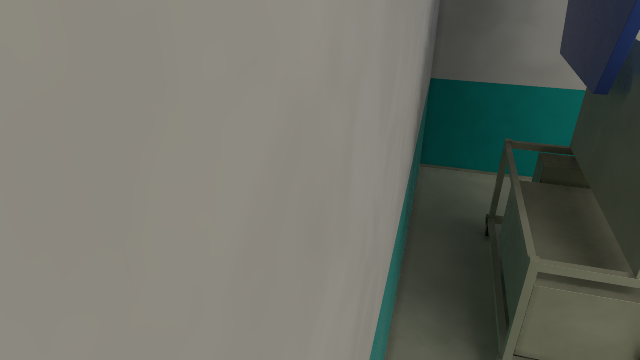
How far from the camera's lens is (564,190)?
3.096 m

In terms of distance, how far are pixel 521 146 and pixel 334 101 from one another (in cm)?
321.8

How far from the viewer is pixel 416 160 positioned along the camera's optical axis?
361.6cm

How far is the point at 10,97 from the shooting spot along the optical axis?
12.4 centimetres

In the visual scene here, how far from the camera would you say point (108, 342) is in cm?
17.8

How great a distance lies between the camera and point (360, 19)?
590 millimetres

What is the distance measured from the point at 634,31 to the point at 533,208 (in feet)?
3.775

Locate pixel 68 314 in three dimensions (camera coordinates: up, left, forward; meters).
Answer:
(-0.045, 0.085, 0.155)

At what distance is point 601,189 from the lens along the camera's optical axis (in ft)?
8.510

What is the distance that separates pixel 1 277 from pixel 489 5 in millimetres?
4498

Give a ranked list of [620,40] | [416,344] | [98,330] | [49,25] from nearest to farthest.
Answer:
[49,25], [98,330], [620,40], [416,344]

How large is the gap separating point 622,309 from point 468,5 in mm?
2876

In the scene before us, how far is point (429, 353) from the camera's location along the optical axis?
8.978ft

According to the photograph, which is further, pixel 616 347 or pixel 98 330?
pixel 616 347

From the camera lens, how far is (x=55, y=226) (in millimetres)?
145

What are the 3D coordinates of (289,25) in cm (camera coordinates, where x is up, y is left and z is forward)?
(11.1, 2.2, 33.2)

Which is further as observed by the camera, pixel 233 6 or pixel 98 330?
pixel 233 6

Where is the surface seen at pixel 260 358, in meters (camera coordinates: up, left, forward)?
(-0.143, 0.048, 0.369)

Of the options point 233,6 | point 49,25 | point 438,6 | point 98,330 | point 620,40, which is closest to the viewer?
point 49,25

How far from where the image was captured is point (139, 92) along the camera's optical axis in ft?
0.578

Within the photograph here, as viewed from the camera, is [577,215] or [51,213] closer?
[51,213]

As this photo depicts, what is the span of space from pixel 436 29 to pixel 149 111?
443.2cm

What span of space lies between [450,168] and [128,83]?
4.885 meters
